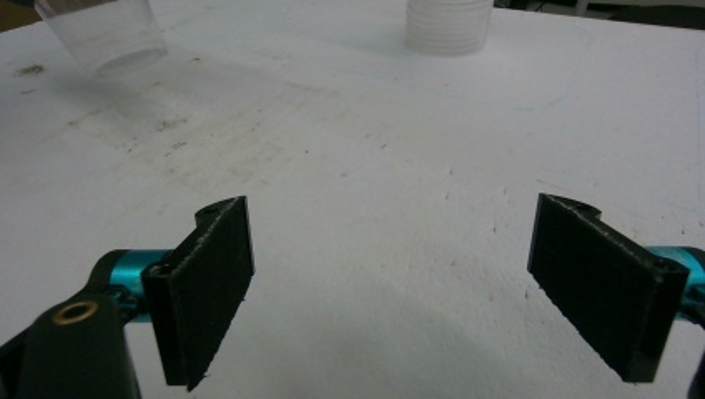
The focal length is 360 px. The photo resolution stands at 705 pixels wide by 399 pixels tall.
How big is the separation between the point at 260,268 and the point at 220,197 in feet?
0.180

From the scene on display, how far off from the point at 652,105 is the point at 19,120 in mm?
434

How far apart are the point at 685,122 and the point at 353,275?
0.217m

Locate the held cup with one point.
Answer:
(108, 37)

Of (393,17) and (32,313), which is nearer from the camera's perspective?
(32,313)

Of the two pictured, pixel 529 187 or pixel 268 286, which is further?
pixel 529 187

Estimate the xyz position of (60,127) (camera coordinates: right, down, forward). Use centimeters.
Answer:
(-20.6, -5.1, 25.3)

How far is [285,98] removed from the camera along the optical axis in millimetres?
261

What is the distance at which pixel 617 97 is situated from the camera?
0.234 metres

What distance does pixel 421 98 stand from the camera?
0.814 ft

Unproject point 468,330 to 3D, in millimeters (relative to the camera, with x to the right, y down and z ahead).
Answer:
(40, 46, 126)

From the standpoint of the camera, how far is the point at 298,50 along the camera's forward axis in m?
0.328

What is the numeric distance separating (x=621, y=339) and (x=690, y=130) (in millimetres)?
202

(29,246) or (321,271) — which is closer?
(321,271)

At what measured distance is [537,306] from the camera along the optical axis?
0.130 m

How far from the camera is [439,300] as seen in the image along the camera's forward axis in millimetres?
135

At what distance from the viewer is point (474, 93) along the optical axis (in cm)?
24.8

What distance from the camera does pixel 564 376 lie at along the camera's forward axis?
4.43 inches
